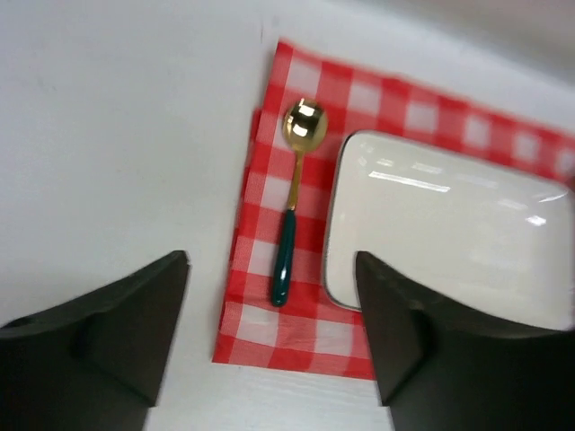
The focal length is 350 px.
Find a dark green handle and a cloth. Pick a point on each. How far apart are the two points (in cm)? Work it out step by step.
Dark green handle: at (282, 271), depth ≈ 28.9 cm
Cloth: at (310, 336), depth ≈ 28.3 cm
Gap across the image ≈ 5.6 cm
Depth gap = 28.9 - 28.3 = 0.6 cm
Distance = √(gap across the image² + depth gap²) = √(5.6² + 0.6²) = 5.6 cm
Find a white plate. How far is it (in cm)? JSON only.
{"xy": [480, 231], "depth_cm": 34.1}
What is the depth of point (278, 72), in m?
0.324
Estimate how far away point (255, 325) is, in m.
0.272
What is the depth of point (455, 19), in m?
0.389
